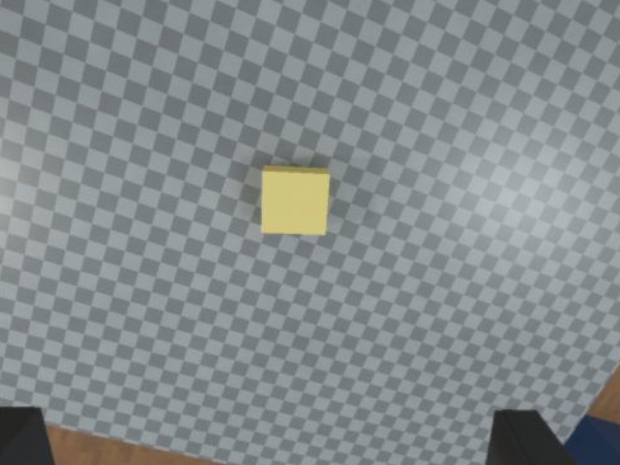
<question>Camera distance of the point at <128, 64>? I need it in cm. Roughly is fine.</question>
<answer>Seen from the camera, the point at <128, 64> lies at a depth of 30 cm.</answer>
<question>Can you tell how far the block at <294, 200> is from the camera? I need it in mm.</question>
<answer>From where the picture was taken, the block at <294, 200> is about 316 mm away.</answer>
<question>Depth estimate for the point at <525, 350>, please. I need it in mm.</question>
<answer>The camera is separated from the point at <525, 350> by 402 mm.</answer>
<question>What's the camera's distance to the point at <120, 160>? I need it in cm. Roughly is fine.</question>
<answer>The camera is separated from the point at <120, 160> by 32 cm.</answer>
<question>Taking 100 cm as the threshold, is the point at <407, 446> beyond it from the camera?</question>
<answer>no</answer>
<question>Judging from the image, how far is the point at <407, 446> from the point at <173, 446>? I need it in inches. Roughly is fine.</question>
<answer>The distance of the point at <407, 446> from the point at <173, 446> is about 9 in.</answer>
